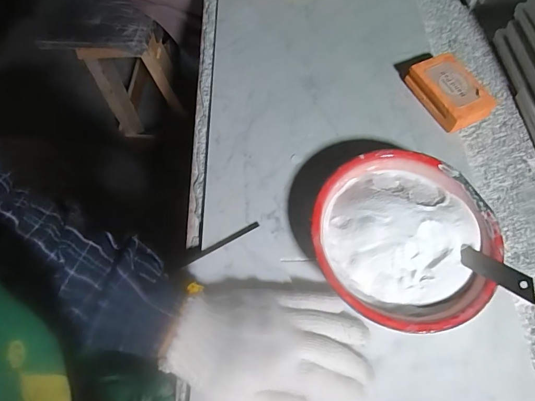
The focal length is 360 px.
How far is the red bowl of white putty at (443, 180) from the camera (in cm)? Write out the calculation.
Edges: (312, 240), (503, 240)
Real size ≈ 18.7 cm
Size in pixels = 503 - 312 = 191 px
Depth = focal length * real size / size in pixels = 360 * 18.7 / 191 = 35.2 cm
